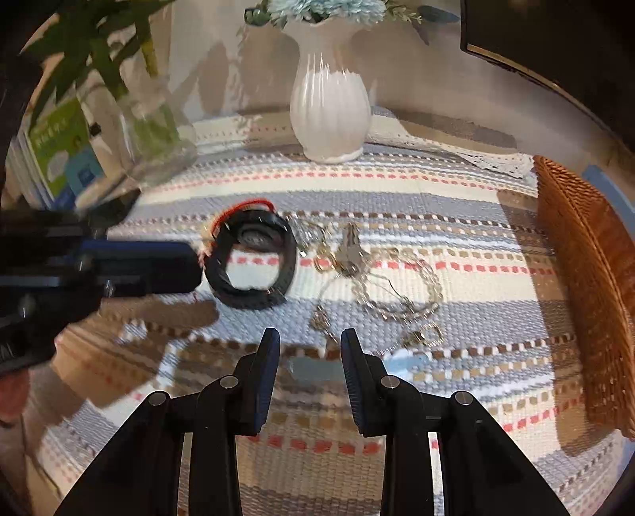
* **depth to pixel (x=163, y=216):** 24 cm
* **more distant of pixel (x=376, y=392) / pixel (x=310, y=207):** pixel (x=310, y=207)
* **estimated 3D distance, pixel (x=310, y=207) to pixel (x=495, y=338):** 19 cm
* **distance camera to pixel (x=303, y=91):** 20 cm
